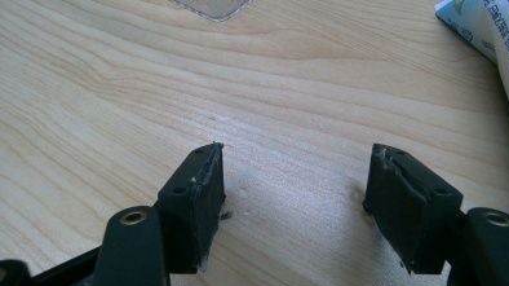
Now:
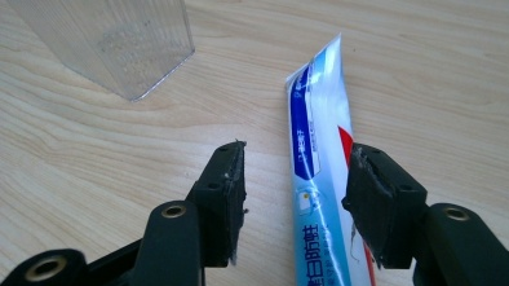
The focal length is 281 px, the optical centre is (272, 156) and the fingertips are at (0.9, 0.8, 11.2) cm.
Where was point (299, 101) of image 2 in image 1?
out of view
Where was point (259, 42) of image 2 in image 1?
out of view
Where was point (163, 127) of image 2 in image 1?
[269, 57]
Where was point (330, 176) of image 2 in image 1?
out of view
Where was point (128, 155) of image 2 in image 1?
[219, 93]
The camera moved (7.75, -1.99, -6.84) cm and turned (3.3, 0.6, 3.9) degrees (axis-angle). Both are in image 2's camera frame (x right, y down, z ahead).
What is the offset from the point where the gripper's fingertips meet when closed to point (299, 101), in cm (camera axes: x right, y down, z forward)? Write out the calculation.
Match in image 1: out of view, so can't triangulate
Depth by eye ≈ 17.8 cm
Right of the camera = (x − centre x) × depth / focal length = (299 − 272) × 17.8 / 281 = 1.7 cm
Down from the camera = (y − centre y) × depth / focal length = (101 − 156) × 17.8 / 281 = -3.5 cm
Offset = (right, down, depth) − fingertips = (1.7, -3.5, 17.8) − (0.9, 0.8, 11.2) = (0.8, -4.3, 6.6) cm
If I closed now, would that point be between the fingertips? no
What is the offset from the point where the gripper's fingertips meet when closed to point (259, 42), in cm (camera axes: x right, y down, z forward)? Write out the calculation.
Match in image 1: out of view, so can't triangulate
Depth by eye ≈ 26.9 cm
Right of the camera = (x − centre x) × depth / focal length = (259 − 272) × 26.9 / 281 = -1.2 cm
Down from the camera = (y − centre y) × depth / focal length = (42 − 156) × 26.9 / 281 = -10.9 cm
Offset = (right, down, depth) − fingertips = (-1.2, -10.9, 26.9) − (0.9, 0.8, 11.2) = (-2.1, -11.7, 15.7) cm
If I closed now, would that point be between the fingertips? no
